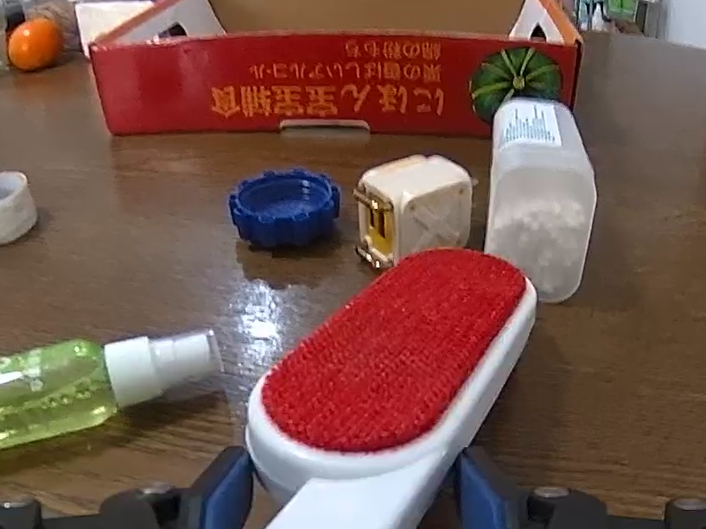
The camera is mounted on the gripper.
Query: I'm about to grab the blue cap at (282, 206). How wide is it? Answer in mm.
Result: 53 mm
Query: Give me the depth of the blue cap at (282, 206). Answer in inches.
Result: 12.9 in
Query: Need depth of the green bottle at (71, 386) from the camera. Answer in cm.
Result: 20.9 cm
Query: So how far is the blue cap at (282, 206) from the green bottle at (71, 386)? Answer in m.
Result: 0.155 m
